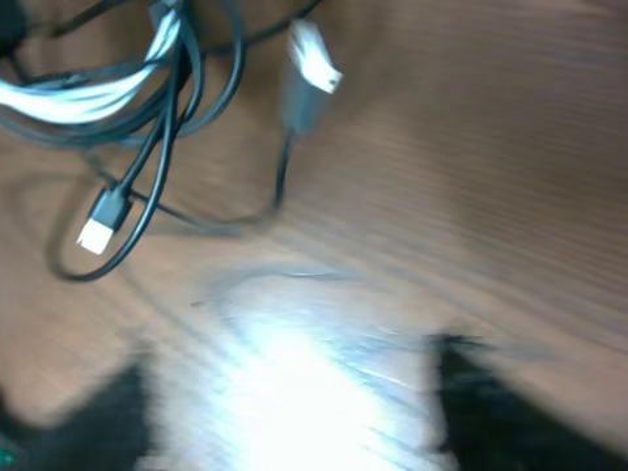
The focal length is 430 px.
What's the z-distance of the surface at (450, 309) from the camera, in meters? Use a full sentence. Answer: The surface at (450, 309) has a depth from the camera of 0.245m.
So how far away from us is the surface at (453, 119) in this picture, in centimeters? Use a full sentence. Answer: The distance from the camera to the surface at (453, 119) is 25.0cm.
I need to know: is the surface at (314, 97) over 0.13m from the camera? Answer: yes
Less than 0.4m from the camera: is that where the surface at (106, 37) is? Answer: yes
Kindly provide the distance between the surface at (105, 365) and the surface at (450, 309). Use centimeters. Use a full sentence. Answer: The surface at (105, 365) and the surface at (450, 309) sit about 24.2cm from each other.
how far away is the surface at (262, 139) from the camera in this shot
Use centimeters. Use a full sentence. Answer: The surface at (262, 139) has a depth from the camera of 27.9cm.
